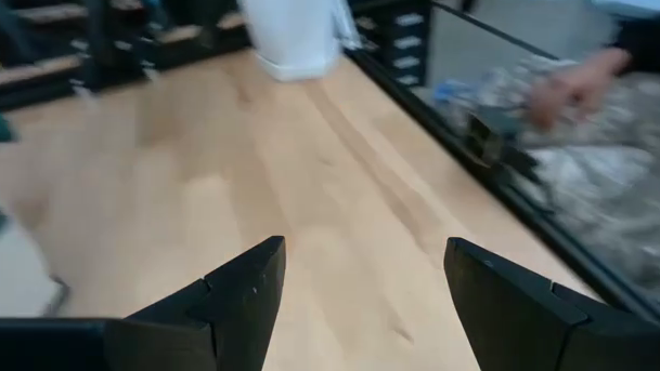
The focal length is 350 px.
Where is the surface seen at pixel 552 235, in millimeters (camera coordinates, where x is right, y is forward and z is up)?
(196, 306, -44)

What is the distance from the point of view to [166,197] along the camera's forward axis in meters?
0.39

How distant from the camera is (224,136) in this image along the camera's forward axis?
45.3 cm

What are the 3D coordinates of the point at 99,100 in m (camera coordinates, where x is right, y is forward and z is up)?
(-0.366, 0.555, 0.136)

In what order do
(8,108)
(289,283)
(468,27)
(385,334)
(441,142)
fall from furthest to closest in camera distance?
1. (468,27)
2. (8,108)
3. (441,142)
4. (289,283)
5. (385,334)

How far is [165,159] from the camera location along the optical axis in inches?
16.99

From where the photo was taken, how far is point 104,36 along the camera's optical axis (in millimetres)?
401

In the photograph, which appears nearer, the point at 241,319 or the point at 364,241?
the point at 241,319

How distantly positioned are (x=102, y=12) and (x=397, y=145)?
0.36 m

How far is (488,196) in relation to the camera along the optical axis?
0.35 metres

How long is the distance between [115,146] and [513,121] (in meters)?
0.48

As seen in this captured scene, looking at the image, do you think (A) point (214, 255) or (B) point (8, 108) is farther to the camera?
(B) point (8, 108)

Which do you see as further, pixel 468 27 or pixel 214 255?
pixel 468 27

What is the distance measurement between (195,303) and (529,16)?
131.44 inches

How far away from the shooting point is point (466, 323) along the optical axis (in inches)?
3.59

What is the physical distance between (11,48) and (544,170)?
21.27 inches

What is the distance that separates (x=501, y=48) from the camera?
234.8 cm

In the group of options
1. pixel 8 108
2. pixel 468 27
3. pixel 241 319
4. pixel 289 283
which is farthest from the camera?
pixel 468 27

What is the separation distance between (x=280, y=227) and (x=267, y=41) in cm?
30.0

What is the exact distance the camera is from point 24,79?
1.940 feet

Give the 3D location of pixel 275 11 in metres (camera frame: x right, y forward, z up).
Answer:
(-0.071, 0.460, 0.228)

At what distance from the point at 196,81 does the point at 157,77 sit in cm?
7.9

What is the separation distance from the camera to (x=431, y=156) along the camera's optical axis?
395 millimetres
